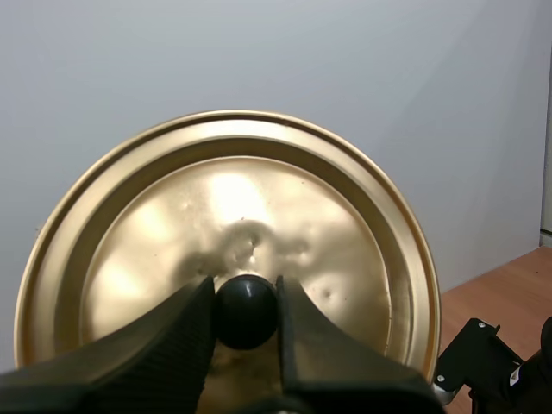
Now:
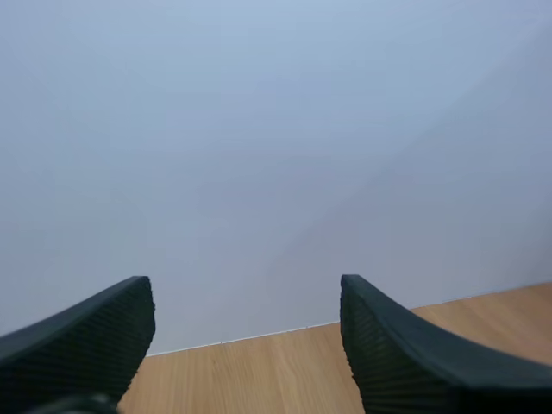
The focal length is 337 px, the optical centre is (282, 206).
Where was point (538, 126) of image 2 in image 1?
[445, 152]
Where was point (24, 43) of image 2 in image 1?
[13, 199]
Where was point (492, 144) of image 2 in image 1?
[412, 175]
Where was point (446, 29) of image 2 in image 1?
[348, 102]
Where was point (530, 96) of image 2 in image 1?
[431, 132]
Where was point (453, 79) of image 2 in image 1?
[365, 136]
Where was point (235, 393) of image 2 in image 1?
out of view
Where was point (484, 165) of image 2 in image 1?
[410, 192]
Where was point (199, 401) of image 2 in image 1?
out of view
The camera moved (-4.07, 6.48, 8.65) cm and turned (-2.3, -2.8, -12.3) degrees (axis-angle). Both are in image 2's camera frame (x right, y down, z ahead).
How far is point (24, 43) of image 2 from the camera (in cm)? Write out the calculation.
Match in image 1: (13, 199)
Lens distortion: small
Corrected for the turn = (13, 199) rotated by (2.3, 2.8, 12.3) degrees = (46, 132)
Disparity in y = 132 − 43 = 89 px
Pixels from centre = 132 − 206 = -74 px
Depth = (focal length × move down − pixels from centre × move ahead) ÷ disparity = (337 × 6.48 − (-74) × 8.65) ÷ 89 = (2183.76 − (-640.1)) ÷ 89 = 2823.86 ÷ 89 = 31.7 cm
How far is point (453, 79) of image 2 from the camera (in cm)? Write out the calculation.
Match in image 1: (365, 136)
Lens distortion: small
Corrected for the turn = (365, 136) rotated by (2.3, 2.8, 12.3) degrees = (398, 142)
Disparity in y = 142 − 79 = 63 px
Pixels from centre = 142 − 206 = -64 px
Depth = (focal length × move down − pixels from centre × move ahead) ÷ disparity = (337 × 6.48 − (-64) × 8.65) ÷ 63 = (2183.76 − (-553.6)) ÷ 63 = 2737.36 ÷ 63 = 43.5 cm
